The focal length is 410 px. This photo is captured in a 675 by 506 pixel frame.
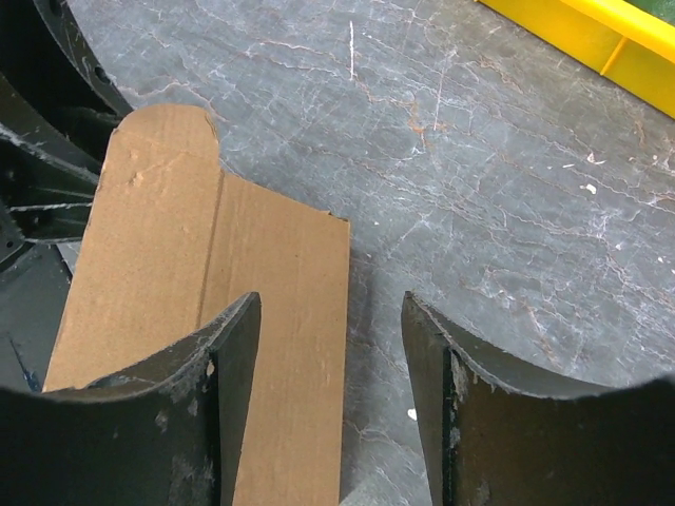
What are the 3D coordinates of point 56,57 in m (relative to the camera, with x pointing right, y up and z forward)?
(-0.133, 0.093, 0.194)

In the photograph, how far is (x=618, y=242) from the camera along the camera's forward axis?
10.96 inches

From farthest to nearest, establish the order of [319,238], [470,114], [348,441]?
1. [470,114]
2. [348,441]
3. [319,238]

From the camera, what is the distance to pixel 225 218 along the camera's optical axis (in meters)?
0.20

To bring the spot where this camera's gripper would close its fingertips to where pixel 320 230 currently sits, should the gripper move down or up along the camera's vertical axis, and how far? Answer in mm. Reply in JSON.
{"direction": "up", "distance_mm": 32}

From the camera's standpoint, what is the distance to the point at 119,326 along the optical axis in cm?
16.1

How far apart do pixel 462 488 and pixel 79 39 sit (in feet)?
0.81

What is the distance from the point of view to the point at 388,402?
0.885ft

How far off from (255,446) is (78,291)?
0.10 meters

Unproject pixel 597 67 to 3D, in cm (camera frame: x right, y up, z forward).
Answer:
(20.2, 14.4, 31.5)

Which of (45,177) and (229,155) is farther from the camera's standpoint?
(229,155)

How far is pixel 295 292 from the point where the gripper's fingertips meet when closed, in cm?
7.7

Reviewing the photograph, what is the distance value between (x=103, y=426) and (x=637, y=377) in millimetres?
299

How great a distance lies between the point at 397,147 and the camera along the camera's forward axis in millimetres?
330

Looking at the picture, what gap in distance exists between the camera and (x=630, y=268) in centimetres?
27.2

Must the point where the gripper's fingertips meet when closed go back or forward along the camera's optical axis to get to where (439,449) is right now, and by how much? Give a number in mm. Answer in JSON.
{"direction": "back", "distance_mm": 49}

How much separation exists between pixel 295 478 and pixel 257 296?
0.11 meters

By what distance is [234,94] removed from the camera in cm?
37.6

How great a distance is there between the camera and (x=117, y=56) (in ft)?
1.37

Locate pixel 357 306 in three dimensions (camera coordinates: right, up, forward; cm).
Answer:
(1.5, -3.7, 29.4)

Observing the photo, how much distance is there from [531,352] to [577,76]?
22.4 centimetres

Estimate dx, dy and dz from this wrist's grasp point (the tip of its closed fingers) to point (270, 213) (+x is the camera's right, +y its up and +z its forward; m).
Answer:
(-0.033, 0.040, 0.073)

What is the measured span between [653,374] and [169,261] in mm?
285

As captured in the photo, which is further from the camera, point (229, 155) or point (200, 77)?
point (200, 77)

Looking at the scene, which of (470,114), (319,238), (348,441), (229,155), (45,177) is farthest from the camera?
(229,155)

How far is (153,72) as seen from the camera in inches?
15.85
